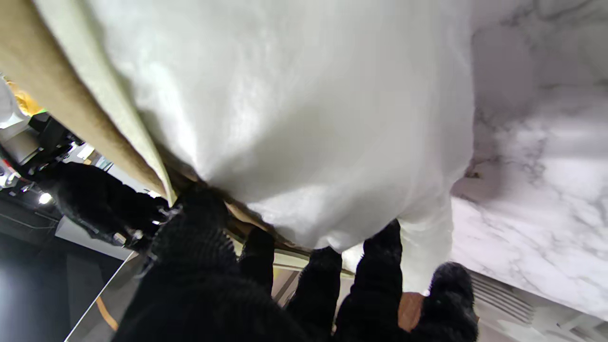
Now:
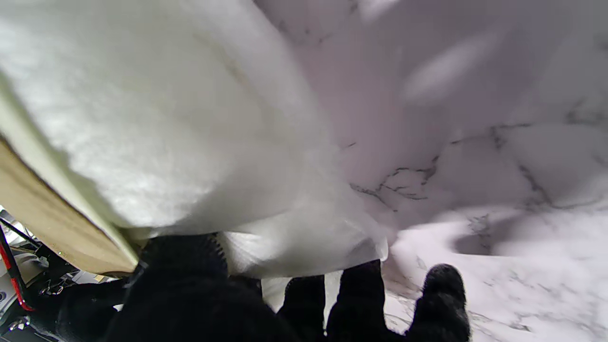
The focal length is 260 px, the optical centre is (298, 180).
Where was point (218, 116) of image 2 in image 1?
out of view
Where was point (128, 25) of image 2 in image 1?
out of view
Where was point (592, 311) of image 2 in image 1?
[539, 149]
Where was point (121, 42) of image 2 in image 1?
out of view
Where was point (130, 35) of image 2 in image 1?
out of view
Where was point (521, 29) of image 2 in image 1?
out of view
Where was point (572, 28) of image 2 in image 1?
out of view
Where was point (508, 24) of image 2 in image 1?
out of view
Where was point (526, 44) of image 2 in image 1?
out of view
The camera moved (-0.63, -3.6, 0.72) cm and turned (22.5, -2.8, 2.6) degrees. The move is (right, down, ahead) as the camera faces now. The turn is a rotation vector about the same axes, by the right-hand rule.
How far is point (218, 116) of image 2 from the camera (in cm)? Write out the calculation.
Same point in image 1: out of view, so can't triangulate
Depth by eye ~ 7.9 cm
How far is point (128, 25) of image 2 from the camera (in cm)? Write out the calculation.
Same point in image 1: out of view, so can't triangulate
Depth by eye ~ 6.9 cm
